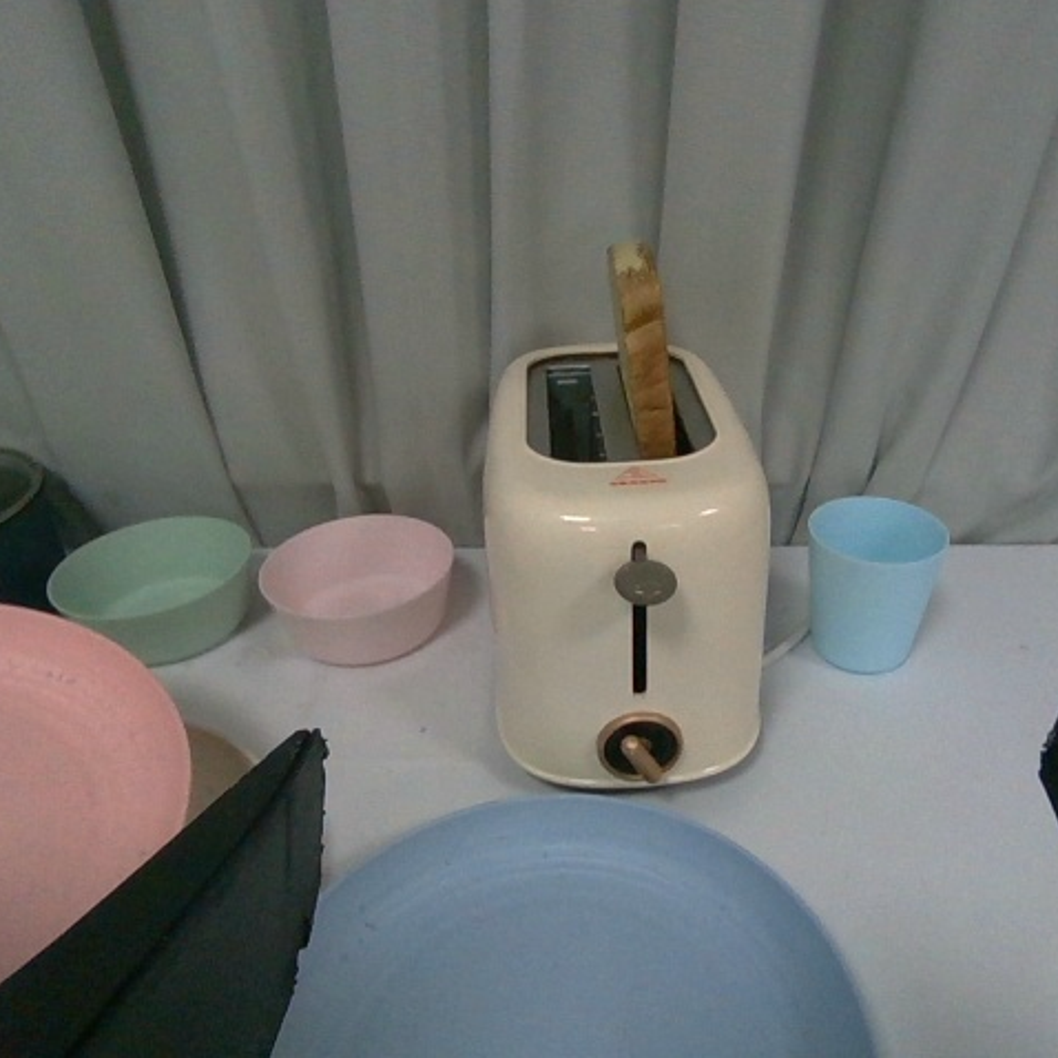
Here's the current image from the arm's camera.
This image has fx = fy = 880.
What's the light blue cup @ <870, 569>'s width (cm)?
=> 6.4 cm
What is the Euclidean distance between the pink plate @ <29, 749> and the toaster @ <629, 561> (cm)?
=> 26.3 cm
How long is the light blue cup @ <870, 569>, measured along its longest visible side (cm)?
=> 10.0 cm
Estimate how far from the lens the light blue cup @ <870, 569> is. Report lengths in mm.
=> 463 mm
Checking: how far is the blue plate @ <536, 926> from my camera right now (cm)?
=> 36.2 cm
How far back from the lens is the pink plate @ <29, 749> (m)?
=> 0.366 m
